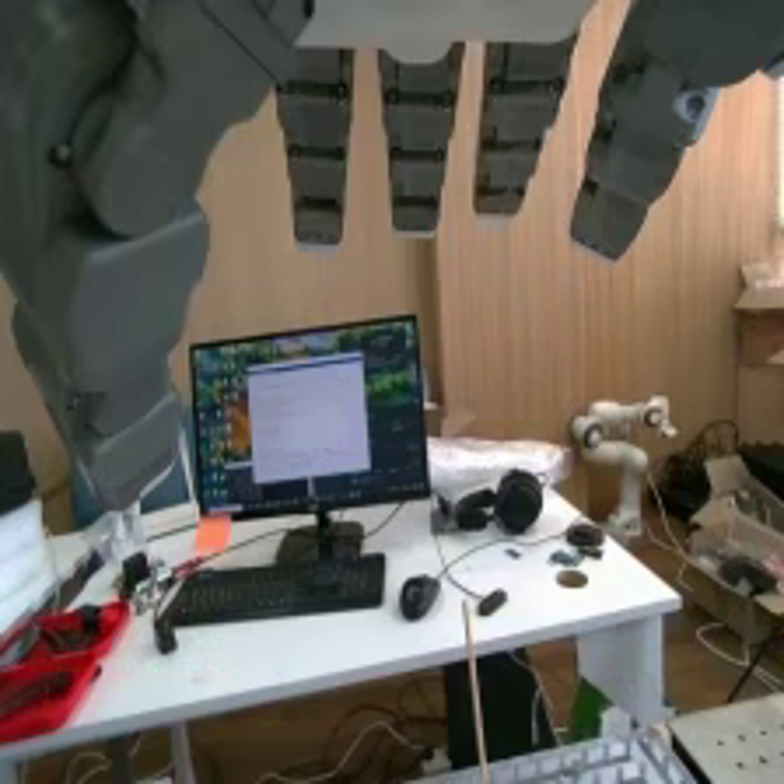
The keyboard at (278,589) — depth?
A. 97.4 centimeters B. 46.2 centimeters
A. 97.4 centimeters
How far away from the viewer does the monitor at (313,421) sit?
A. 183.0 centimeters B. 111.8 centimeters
B. 111.8 centimeters
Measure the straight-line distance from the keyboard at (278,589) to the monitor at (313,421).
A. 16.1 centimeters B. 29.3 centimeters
B. 29.3 centimeters
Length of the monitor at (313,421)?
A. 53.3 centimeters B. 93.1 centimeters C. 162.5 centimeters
A. 53.3 centimeters
